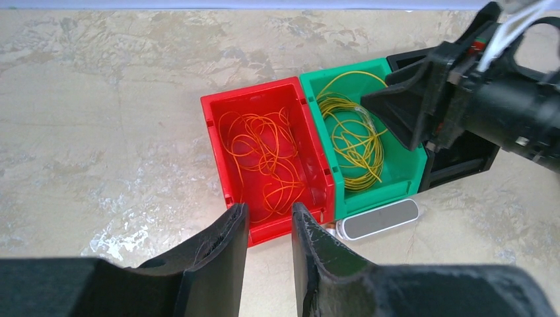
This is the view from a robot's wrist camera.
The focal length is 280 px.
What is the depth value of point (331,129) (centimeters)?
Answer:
From where the picture was taken, point (331,129) is about 41.4 centimeters away.
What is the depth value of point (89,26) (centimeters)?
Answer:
From where the picture was taken, point (89,26) is about 41.3 centimeters away.
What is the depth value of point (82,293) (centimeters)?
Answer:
From where the picture was taken, point (82,293) is about 3.1 centimeters away.
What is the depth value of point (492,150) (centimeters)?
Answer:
From where the picture was taken, point (492,150) is about 37.8 centimeters away.
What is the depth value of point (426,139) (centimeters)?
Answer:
From where the picture was taken, point (426,139) is about 25.6 centimeters away.
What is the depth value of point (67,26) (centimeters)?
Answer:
From where the picture was taken, point (67,26) is about 40.9 centimeters away.
